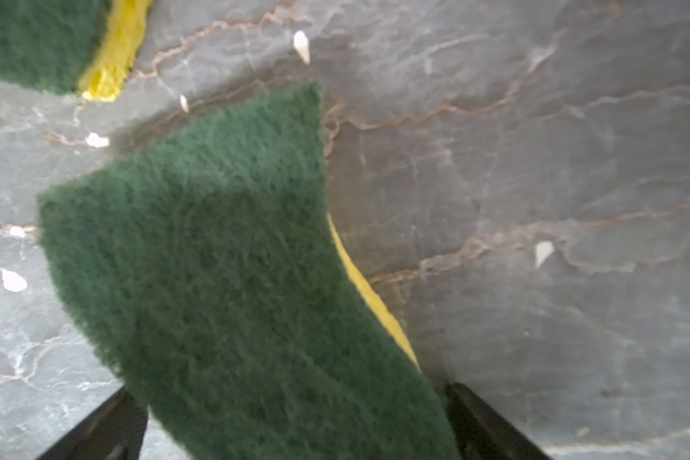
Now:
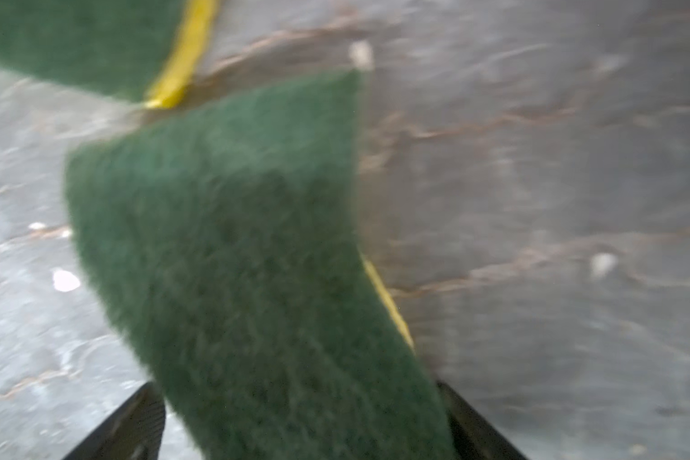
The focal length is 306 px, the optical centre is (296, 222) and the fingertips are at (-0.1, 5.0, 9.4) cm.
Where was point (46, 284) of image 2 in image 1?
out of view
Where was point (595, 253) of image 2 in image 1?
[535, 241]
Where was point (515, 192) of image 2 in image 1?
[458, 183]
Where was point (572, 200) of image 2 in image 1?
[512, 189]
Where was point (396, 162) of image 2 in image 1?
[340, 153]
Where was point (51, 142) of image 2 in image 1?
out of view
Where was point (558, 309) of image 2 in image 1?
[503, 297]
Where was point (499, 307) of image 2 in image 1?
[447, 296]
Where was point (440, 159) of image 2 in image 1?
[384, 150]
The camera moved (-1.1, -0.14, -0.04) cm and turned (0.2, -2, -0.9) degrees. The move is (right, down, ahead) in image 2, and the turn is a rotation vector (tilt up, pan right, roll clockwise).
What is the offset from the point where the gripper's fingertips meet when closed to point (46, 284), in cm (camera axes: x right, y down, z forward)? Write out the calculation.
In image 1: out of view, so can't triangulate
Depth by eye ≈ 10.3 cm
Right of the camera ≈ -8.4 cm
Down from the camera ≈ 1.9 cm
From the fingertips = (right, down, depth) - fingertips = (-8.4, 1.9, 10.3) - (-0.1, 5.0, 9.4) = (-8.3, -3.1, 0.9) cm
Would closing now pinch that exact spot? no
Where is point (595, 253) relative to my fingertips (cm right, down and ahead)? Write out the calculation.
In image 1: (535, 241)
Lens distortion: small
Without the rotation = (535, 241) rotated by (-0.2, 2, 0.9) degrees = (552, 247)
Disparity in x = 552 - 595 = -43 px
Pixels from centre = 552 - 296 = 256 px
Depth = (focal length × move right - pixels from centre × move ahead) / disparity = (306 × (-1.1) - 256 × (-0.04)) / (-43) = (-336.6 - (-10.24)) / (-43) = -326.36 / (-43) = 7.6 cm
Right of the camera = (x - centre x) × depth / focal length = (595 - 296) × 7.6 / 306 = 7.4 cm
Down from the camera = (y - centre y) × depth / focal length = (253 - 222) × 7.6 / 306 = 0.8 cm
From the fingertips = (right, down, depth) - fingertips = (7.4, 0.8, 7.6) - (-0.1, 5.0, 9.4) = (7.5, -4.2, -1.8) cm
Would closing now pinch that exact spot? no
